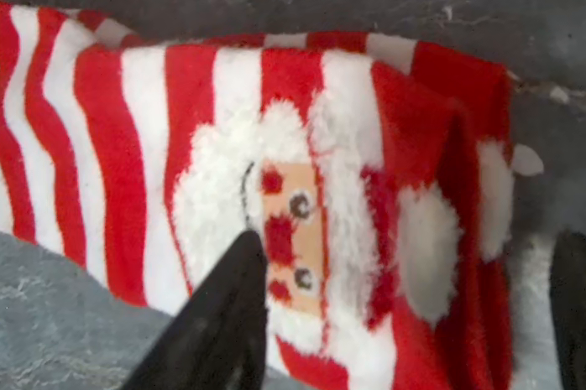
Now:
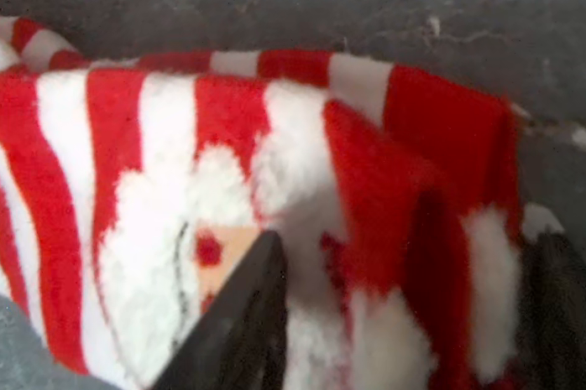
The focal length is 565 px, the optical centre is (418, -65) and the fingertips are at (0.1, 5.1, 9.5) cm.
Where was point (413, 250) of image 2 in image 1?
[441, 162]
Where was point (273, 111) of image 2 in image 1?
[327, 73]
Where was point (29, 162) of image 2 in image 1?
[105, 124]
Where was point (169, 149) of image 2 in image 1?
[238, 106]
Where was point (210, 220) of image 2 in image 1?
[274, 157]
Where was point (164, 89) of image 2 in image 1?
[235, 58]
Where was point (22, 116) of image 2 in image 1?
[105, 84]
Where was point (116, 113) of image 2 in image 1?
[190, 79]
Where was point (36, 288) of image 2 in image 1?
[99, 234]
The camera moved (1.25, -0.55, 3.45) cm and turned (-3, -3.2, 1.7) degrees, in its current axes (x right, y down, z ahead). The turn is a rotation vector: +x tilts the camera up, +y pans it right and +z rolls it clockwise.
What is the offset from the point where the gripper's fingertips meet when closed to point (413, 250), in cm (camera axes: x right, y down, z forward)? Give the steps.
In image 1: (441, 162)
Lens distortion: small
Without the rotation = (441, 162) rotated by (3, 3.2, -1.7) degrees = (478, 128)
Disparity in y = 128 - 250 = -122 px
Pixels from centre = 128 - (-65) = 193 px
Depth = (focal length × move down - pixels from centre × move ahead) / disparity = (565 × (-0.55) - 193 × 3.45) / (-122) = (-310.75 - 665.85) / (-122) = -976.6 / (-122) = 8.0 cm
Right of the camera ≈ -0.1 cm
Down from the camera ≈ 4.2 cm
From the fingertips = (right, down, depth) - fingertips = (-0.1, 4.2, 8.0) - (0.1, 5.1, 9.5) = (-0.2, -0.9, -1.5) cm
Between the fingers? maybe
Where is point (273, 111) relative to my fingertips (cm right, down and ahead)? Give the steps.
In image 1: (327, 73)
Lens distortion: small
Without the rotation = (327, 73) rotated by (3, 3.2, -1.7) degrees = (364, 43)
Disparity in x = 364 - 273 = 91 px
Pixels from centre = 364 - 418 = -54 px
Depth = (focal length × move right - pixels from centre × move ahead) / disparity = (565 × 1.25 - (-54) × 3.45) / 91 = (706.25 - (-186.3)) / 91 = 892.55 / 91 = 9.8 cm
Right of the camera ≈ -2.5 cm
Down from the camera ≈ 2.9 cm
From the fingertips = (right, down, depth) - fingertips = (-2.5, 2.9, 9.8) - (0.1, 5.1, 9.5) = (-2.6, -2.2, 0.3) cm
Between the fingers? no
